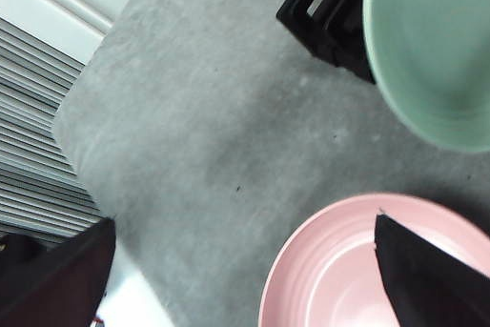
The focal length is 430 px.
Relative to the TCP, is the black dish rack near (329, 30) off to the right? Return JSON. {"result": true}
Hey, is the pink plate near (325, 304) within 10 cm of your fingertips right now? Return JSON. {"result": false}
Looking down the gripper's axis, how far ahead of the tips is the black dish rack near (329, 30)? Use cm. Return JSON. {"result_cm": 28.5}
